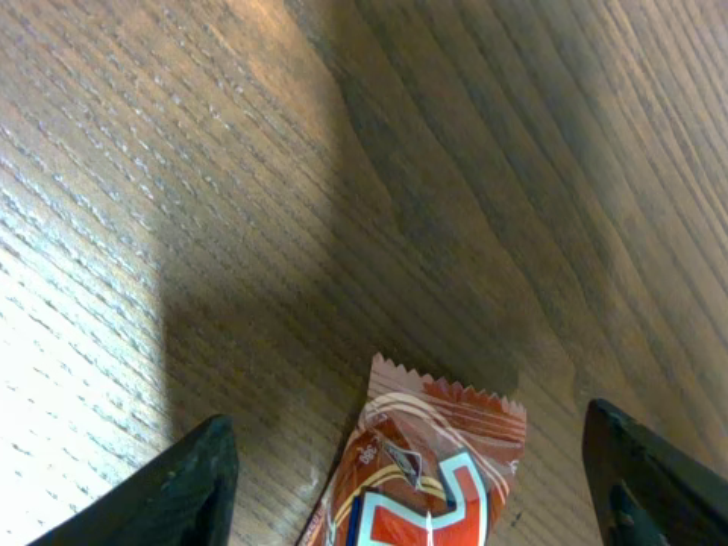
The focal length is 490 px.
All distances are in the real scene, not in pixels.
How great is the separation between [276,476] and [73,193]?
78 mm

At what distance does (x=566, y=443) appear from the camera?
0.154m

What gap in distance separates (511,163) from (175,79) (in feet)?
0.283

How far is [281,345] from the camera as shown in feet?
0.390

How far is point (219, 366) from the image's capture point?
115 mm

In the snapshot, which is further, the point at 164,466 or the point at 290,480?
the point at 290,480

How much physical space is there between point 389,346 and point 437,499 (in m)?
0.039

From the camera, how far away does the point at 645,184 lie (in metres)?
0.152

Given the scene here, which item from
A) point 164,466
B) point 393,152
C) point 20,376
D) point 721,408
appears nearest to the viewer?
point 164,466

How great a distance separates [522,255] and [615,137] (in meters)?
0.049

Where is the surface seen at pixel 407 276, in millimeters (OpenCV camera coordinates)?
(12, 1, 128)

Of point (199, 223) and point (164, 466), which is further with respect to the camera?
point (199, 223)

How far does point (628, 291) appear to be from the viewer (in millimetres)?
155

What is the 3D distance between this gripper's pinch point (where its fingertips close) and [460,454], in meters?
0.028

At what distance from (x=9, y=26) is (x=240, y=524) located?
0.115 metres

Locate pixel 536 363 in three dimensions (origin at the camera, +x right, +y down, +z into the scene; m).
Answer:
(0.052, 0.027, 0.146)

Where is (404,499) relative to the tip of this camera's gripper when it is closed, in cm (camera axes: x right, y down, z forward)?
(0.2, 1.3, 0.8)

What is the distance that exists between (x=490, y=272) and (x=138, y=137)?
9.2cm

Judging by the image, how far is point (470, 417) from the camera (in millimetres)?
129

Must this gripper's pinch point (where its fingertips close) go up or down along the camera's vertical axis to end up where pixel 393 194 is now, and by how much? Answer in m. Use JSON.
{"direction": "up", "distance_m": 0.054}

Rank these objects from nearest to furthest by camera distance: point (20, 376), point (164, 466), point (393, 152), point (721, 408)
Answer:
point (164, 466), point (20, 376), point (393, 152), point (721, 408)

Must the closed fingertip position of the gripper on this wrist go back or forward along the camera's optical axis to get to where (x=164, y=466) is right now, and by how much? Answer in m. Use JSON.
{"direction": "back", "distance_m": 0.018}

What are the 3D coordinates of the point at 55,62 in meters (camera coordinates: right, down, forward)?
(-0.059, -0.040, 0.098)

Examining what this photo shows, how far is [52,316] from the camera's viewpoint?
103 mm

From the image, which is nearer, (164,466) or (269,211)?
(164,466)

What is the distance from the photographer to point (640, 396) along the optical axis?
16.3 centimetres

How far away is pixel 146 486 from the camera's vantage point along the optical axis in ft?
0.232
